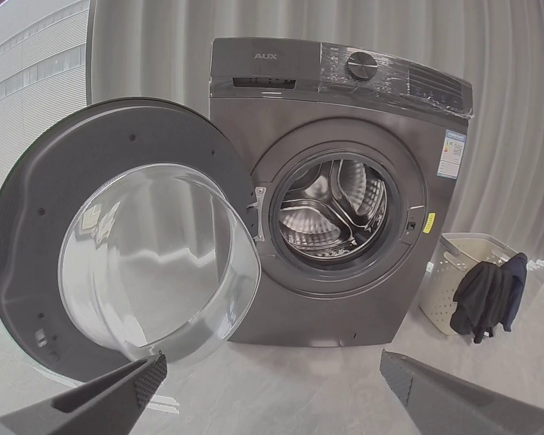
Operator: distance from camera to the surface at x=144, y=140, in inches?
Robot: 10.0 in
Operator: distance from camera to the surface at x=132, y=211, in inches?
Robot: 10.2 in
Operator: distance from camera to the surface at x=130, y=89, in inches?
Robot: 33.8 in
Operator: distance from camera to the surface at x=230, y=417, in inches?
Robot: 18.3 in
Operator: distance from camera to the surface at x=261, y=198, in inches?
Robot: 20.3 in
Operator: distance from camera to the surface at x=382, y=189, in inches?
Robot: 21.8 in
